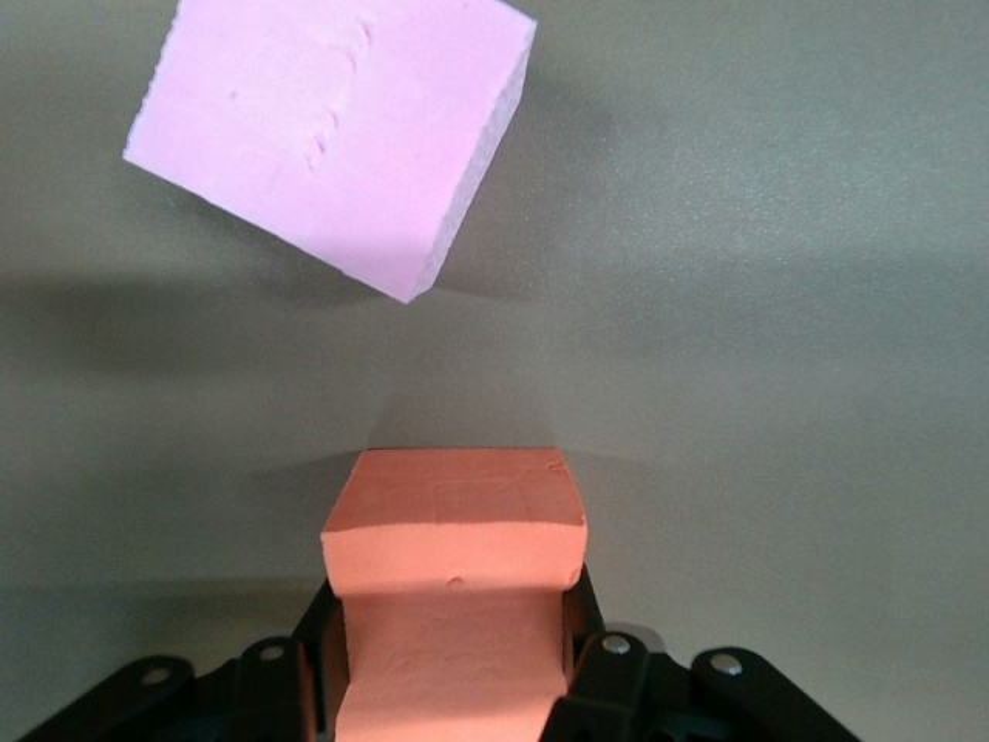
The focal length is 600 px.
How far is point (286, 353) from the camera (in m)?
0.18
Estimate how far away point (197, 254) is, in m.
0.18
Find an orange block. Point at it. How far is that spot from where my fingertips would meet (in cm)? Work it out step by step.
Where the fingertips would meet: at (458, 591), depth ≈ 16.4 cm
Orange block: at (455, 544), depth ≈ 13.1 cm
Ahead = object depth − fingertip depth = 13.1 − 16.4 = -3.3 cm
Right of the fingertips ≈ 0.1 cm
Down from the fingertips ≈ -2.2 cm
Straight-line distance = √(ahead² + right² + down²) = √((-3.3)² + 0.1² + (-2.2)²) = 4.0 cm
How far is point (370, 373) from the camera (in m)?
0.18
